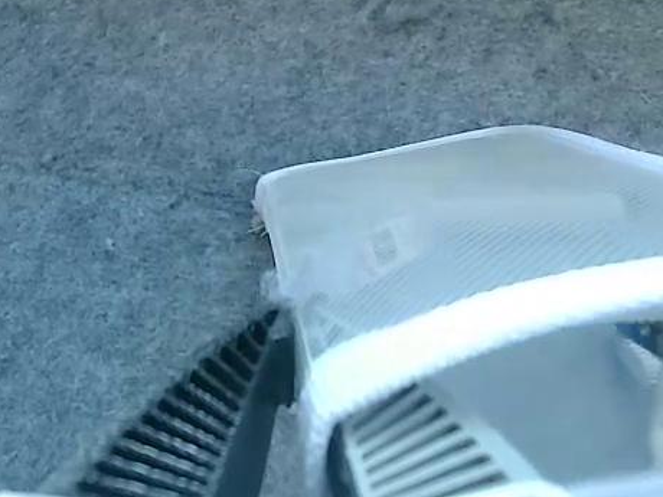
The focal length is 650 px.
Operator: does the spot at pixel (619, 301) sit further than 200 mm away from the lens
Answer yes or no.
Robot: No
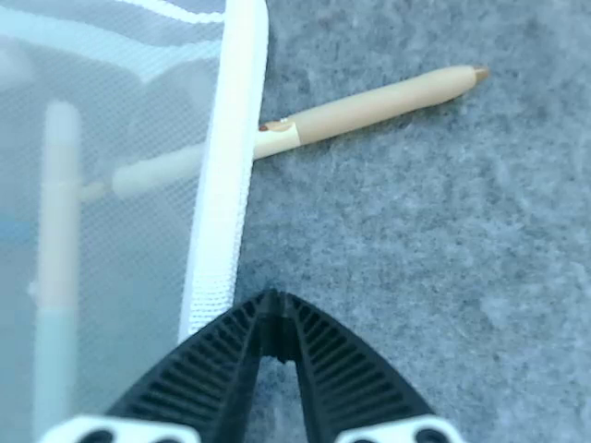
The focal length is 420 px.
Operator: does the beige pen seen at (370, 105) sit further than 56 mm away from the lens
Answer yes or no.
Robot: Yes
